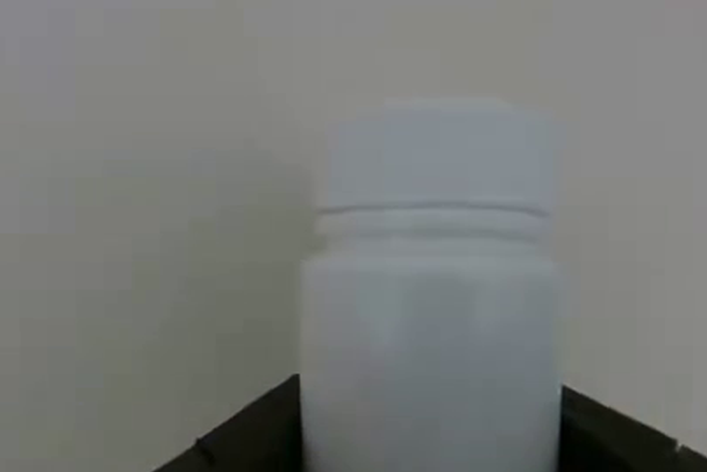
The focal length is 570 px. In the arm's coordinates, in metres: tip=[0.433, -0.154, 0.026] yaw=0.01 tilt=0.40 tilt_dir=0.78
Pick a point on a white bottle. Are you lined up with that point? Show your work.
White bottle: at (435, 357)
Going straight down, the gripper lands at: (413, 395)
Offset right in the picture ≈ -0.011 m (measured parallel to the ground, though from here the point appears right of the landing spot)
Offset up in the picture ≈ 0.014 m
Picture right, in the arm's axes = (cos(yaw), sin(yaw)) = (cos(0.01), sin(0.01)) = (1.000, 0.010)
Picture up, in the arm's axes = (-sin(yaw), cos(yaw)) = (-0.010, 1.000)
Move = offset right × picture right + offset up × picture up = -0.011 × (1.000, 0.010) + 0.014 × (-0.010, 1.000) = (-0.011, 0.014) m
Goal = tip + move = (0.433, -0.154) + (-0.011, 0.014) = (0.422, -0.140) m
Length of the move = √((-0.011)² + 0.014²) = 0.018 m
Lined up (within 0.02 m)? 0.018 < 0.02, so yes
